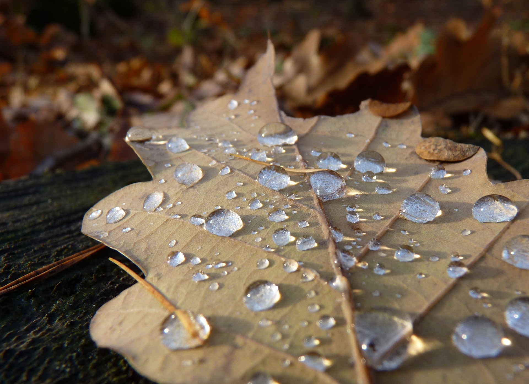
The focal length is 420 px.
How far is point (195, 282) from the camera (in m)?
0.06
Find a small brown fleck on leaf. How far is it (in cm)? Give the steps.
Location: (444, 149)
Edges: (415, 148), (476, 151)
Span in the image = sqrt((476 - 415)^2 + (151 - 148)^2) = 61 px
True span: about 1.2 cm
Distance = focal length * true span / span in the image = 420 * 1.2 / 61 = 8.3 cm
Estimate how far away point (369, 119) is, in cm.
9.2
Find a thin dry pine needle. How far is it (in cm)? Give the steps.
Location: (161, 300)
Edges: (108, 257), (198, 336)
Span in the image = sqrt((198 - 108)^2 + (336 - 257)^2) = 120 px
True span: about 1.6 cm
Distance = focal length * true span / span in the image = 420 * 1.6 / 120 = 5.6 cm
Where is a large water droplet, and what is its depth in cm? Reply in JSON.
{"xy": [383, 336], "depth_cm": 5.0}
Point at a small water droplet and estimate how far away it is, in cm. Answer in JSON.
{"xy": [478, 337], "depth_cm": 5.0}
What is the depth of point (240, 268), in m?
0.06
